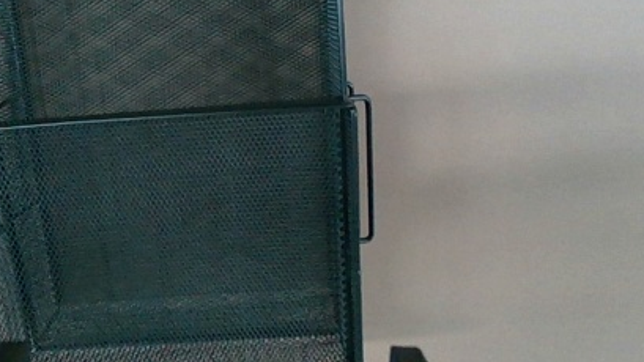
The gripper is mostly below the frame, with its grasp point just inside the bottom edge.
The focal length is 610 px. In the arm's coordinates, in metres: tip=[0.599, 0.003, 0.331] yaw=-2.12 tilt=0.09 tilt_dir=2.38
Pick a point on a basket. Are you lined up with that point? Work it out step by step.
Basket: pixel (137, 161)
Spot straight below the gripper: (245, 132)
Error right in the picture ≈ -0.088 m
Error up in the picture ≈ -0.023 m
Picture right, in the arm's axes = (cos(yaw), sin(yaw)) = (cos(-2.12), sin(-2.12)) = (-0.522, -0.853)
Picture up, in the arm's axes = (-sin(yaw), cos(yaw)) = (0.853, -0.522)
Move = error right × picture right + error up × picture up = -0.088 × (-0.522, -0.853) + (-0.023) × (0.853, -0.522) = (0.026, 0.087) m
Goal = tip + move = (0.599, 0.003) + (0.026, 0.087) = (0.625, 0.090) m
Distance to move = √(0.026² + 0.087²) = 0.091 m
Lined up (within 0.02 m)? 0.091 ≥ 0.02, so no
